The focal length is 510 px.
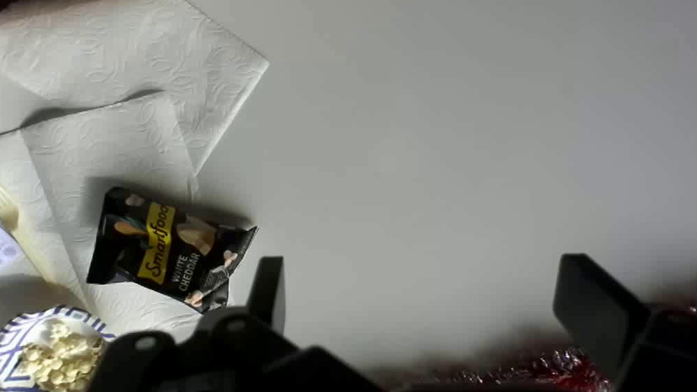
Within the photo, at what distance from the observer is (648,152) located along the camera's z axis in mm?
655

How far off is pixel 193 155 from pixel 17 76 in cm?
21.2

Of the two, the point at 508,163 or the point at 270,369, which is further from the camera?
the point at 508,163

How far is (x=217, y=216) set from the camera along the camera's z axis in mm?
612

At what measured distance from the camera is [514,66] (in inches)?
24.55

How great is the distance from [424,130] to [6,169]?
1.617ft

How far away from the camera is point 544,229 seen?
0.657 meters

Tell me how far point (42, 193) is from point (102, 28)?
0.671 feet

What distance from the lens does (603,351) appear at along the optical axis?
13.6cm

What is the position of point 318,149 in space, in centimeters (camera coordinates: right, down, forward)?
(-3.6, -5.6, 61.4)

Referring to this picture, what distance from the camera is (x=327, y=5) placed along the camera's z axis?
23.34 inches

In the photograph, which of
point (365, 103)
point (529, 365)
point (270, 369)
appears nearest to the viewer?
point (270, 369)

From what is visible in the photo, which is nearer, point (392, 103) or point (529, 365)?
point (392, 103)

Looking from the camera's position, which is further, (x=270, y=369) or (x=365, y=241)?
(x=365, y=241)

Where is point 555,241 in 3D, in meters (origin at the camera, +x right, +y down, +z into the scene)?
(0.264, 0.059, 0.661)

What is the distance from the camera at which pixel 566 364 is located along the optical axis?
26.33 inches

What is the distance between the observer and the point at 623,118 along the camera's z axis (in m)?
0.646

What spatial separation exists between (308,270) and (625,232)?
40.9cm

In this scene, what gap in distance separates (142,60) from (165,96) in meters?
0.047

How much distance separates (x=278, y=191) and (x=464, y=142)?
23.5cm

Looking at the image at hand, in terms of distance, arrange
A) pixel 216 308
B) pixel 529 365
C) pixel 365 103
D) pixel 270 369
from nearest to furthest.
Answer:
pixel 270 369 < pixel 216 308 < pixel 365 103 < pixel 529 365

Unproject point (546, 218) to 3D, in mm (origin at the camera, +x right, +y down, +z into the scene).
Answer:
(250, 29, 655)

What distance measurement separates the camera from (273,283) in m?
0.136
